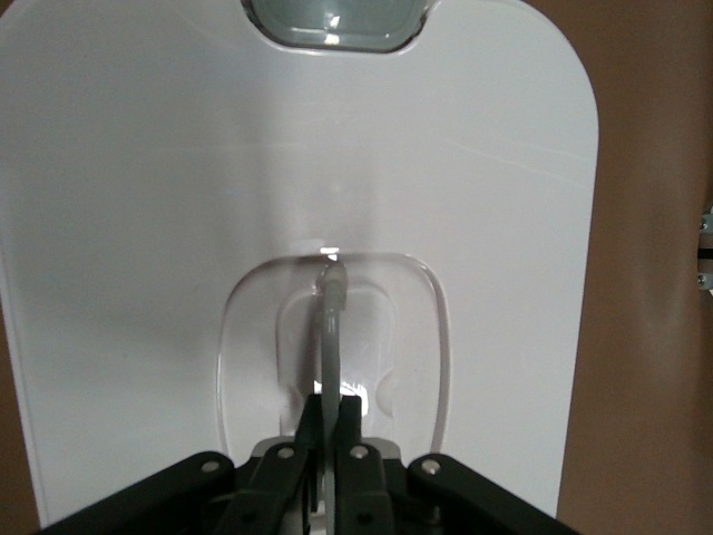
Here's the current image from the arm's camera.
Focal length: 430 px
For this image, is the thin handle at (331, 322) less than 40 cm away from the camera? Yep
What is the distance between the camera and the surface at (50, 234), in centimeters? About 17.1 cm
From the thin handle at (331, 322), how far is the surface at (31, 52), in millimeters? About 149 mm
